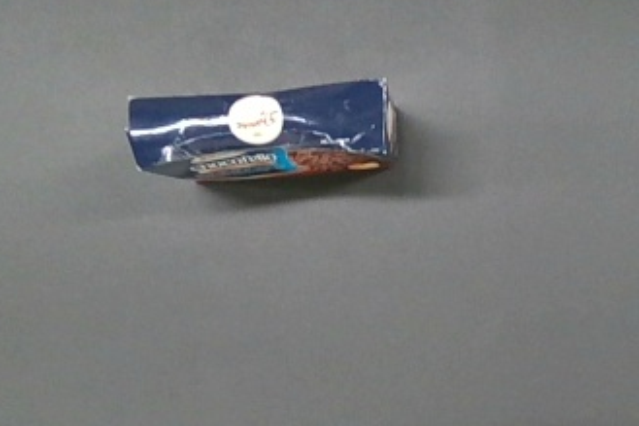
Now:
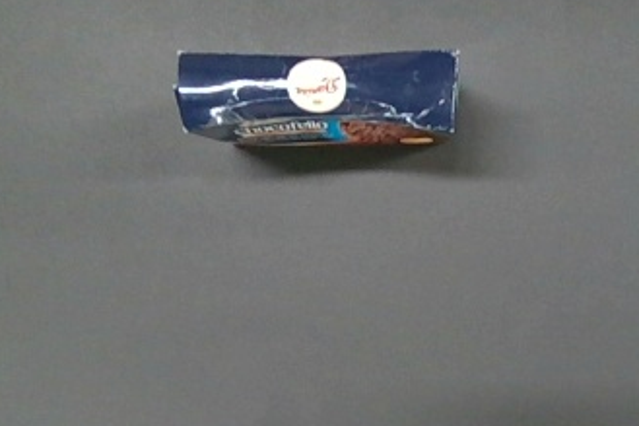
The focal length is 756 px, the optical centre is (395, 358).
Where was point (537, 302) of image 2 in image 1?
[491, 312]
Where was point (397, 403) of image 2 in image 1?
[365, 417]
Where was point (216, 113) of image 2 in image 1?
[166, 152]
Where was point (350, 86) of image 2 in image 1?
[286, 118]
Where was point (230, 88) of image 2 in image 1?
[177, 128]
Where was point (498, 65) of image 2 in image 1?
[437, 91]
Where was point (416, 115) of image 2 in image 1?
[350, 140]
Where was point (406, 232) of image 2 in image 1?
[363, 253]
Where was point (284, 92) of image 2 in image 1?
[226, 127]
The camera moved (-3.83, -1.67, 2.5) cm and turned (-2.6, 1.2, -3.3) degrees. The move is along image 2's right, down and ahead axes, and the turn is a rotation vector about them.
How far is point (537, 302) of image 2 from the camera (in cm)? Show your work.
In image 1: (491, 312)
Lens distortion: small
With the camera's turn undone = (491, 312) rotated by (2.6, -1.2, 3.3) degrees = (479, 283)
Parallax in x = 479 - 537 = -58 px
Pixels from centre = 479 - 395 = 84 px
Depth = (focal length * move right - pixels from centre * move ahead) / parallax = (756 * (-3.83) - 84 * 2.5) / (-58) = (-2895.48 - 210) / (-58) = -3105.48 / (-58) = 53.5 cm
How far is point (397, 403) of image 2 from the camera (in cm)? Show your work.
In image 1: (365, 417)
Lens distortion: small
With the camera's turn undone = (365, 417) rotated by (2.6, -1.2, 3.3) degrees = (347, 380)
Parallax in x = 347 - 397 = -50 px
Pixels from centre = 347 - 395 = -48 px
Depth = (focal length * move right - pixels from centre * move ahead) / parallax = (756 * (-3.83) - (-48) * 2.5) / (-50) = (-2895.48 - (-120)) / (-50) = -2775.48 / (-50) = 55.5 cm
